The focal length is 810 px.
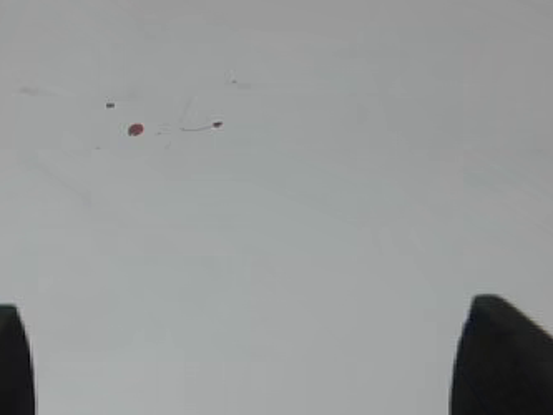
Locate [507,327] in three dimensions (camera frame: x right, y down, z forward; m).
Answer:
(0.031, 0.016, 0.110)

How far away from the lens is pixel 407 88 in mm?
448

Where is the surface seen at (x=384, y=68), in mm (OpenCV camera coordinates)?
(60, -78, 457)

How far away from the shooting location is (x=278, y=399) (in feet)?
1.137

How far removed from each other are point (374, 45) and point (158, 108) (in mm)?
129

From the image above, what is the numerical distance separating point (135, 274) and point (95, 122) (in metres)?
0.103

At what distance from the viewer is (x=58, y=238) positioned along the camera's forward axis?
1.309 ft

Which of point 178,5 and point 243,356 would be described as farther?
point 178,5

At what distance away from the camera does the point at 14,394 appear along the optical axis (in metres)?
0.109

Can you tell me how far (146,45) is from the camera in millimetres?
477

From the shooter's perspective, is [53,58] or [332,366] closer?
[332,366]

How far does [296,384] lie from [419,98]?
0.177 m

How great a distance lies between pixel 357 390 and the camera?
347 millimetres

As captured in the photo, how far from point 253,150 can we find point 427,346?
5.42 inches

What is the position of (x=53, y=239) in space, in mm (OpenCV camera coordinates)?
(-109, 16, 398)

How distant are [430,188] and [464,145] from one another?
34mm

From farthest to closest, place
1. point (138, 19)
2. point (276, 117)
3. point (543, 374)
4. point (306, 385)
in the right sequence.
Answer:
point (138, 19) → point (276, 117) → point (306, 385) → point (543, 374)

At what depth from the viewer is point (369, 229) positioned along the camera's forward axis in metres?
0.394

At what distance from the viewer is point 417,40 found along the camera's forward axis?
469mm

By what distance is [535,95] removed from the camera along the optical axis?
44.0cm

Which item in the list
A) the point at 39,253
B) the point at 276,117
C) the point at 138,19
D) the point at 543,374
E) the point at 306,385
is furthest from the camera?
the point at 138,19

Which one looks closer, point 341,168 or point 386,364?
point 386,364

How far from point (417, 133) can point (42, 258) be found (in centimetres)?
20.1
